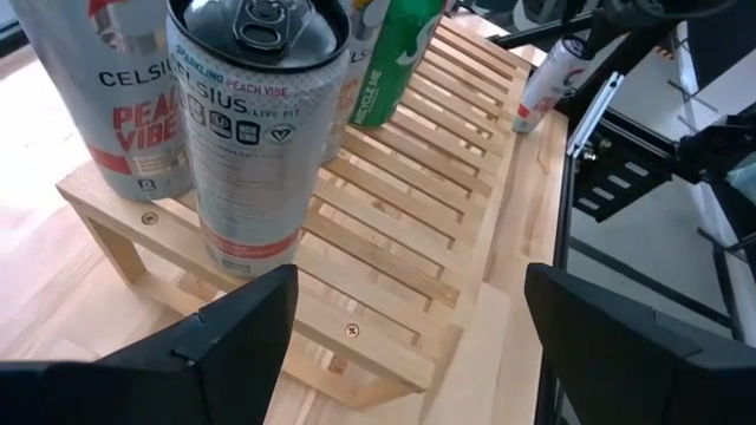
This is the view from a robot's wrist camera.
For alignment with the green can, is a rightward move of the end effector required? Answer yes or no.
No.
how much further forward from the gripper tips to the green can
~20.6 cm.
